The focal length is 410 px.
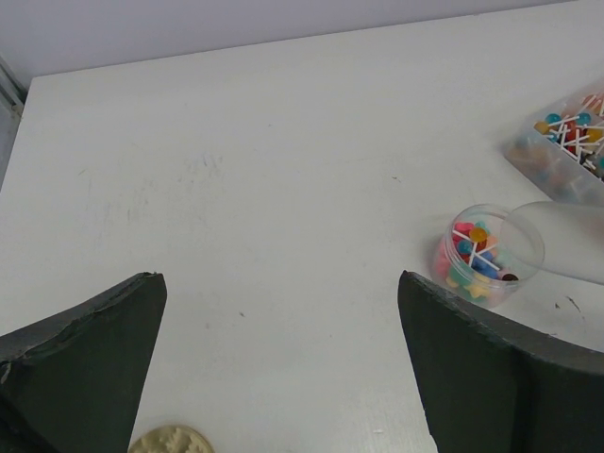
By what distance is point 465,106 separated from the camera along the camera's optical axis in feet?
1.799

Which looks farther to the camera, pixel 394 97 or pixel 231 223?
pixel 394 97

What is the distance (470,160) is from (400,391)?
11.24 inches

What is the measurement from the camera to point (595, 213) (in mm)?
329

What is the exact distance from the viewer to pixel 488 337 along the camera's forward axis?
8.6 cm

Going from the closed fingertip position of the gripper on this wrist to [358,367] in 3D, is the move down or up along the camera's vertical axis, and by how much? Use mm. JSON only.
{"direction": "down", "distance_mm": 109}

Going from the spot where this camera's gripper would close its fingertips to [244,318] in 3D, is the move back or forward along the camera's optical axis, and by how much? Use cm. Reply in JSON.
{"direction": "forward", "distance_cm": 25.6}

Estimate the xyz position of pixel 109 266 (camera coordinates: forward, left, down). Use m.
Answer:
(0.441, 0.212, 0.044)

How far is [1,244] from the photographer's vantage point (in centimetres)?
46.3

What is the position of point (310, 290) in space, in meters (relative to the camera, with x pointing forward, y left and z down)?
(0.418, -0.009, 0.065)

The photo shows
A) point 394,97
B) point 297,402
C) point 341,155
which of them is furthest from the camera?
point 394,97

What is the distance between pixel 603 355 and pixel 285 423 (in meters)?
0.321

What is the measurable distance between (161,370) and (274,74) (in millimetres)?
430

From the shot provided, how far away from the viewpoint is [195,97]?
0.579m

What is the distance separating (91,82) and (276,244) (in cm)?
41.3

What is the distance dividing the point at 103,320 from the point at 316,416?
0.301 metres

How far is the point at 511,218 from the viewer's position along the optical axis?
38.9 centimetres

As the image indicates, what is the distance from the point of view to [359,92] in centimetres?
57.1

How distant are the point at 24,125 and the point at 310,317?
497 millimetres

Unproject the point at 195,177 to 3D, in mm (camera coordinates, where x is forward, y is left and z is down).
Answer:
(502, 132, -60)

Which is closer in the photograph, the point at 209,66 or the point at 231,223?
the point at 231,223

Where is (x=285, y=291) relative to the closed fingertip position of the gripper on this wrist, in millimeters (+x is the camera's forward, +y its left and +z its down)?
(270, 9, 46)

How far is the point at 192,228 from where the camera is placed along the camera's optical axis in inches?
18.24

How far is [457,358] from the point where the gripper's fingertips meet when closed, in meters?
0.069

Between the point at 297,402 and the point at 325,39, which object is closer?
the point at 297,402

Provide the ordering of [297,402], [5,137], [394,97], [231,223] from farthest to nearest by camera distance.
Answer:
[5,137] → [394,97] → [231,223] → [297,402]

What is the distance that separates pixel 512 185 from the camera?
478mm
